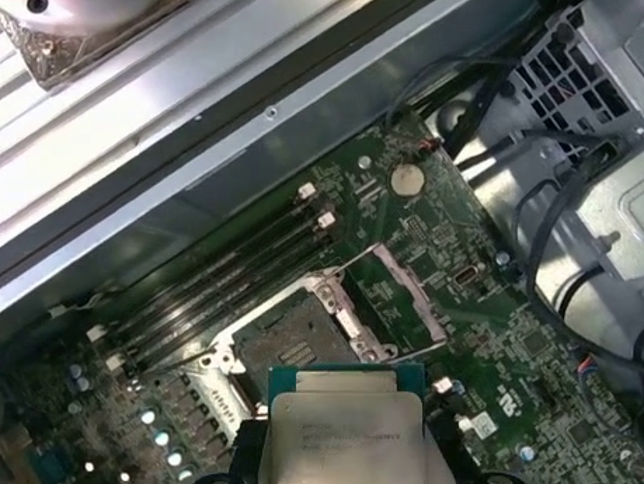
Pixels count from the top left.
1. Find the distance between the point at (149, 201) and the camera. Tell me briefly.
190 millimeters.
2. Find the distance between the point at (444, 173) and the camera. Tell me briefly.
338 millimeters.
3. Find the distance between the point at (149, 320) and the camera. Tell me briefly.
333 millimeters.
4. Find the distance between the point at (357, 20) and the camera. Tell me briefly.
190 millimeters.
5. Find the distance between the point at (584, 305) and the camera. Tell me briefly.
345 millimeters.
